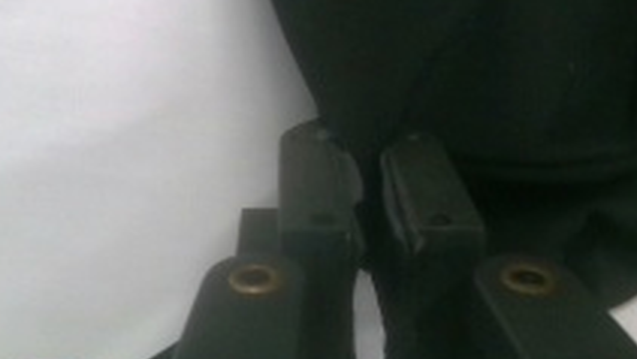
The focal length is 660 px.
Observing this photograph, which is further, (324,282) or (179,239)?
(179,239)

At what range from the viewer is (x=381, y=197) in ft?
0.316

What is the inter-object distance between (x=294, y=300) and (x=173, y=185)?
0.173ft

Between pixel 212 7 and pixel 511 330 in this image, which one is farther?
pixel 212 7

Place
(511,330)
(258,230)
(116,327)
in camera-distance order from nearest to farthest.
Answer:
(511,330) → (258,230) → (116,327)

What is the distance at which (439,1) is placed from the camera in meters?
0.115

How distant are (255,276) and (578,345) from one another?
34mm

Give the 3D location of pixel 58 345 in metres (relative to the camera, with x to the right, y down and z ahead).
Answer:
(-0.042, 0.027, 0.105)

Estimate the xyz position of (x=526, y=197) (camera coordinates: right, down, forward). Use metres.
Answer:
(0.038, 0.003, 0.123)

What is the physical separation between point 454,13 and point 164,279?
0.069m

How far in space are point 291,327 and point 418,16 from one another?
6.7 cm

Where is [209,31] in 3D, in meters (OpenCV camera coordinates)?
(-0.021, -0.029, 0.124)

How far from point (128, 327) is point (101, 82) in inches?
1.69

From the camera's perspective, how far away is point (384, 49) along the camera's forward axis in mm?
109

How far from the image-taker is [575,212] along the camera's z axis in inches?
4.98

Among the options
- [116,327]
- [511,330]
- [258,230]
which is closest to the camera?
[511,330]

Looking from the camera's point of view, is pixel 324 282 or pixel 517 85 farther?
pixel 517 85

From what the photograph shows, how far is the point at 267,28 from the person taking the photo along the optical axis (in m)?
0.120

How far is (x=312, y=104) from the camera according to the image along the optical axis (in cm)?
11.0

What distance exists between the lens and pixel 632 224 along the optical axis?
0.130 meters

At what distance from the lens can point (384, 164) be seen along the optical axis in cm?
9.6

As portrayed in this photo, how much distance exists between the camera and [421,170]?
92 mm

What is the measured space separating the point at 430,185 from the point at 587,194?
5.5 cm
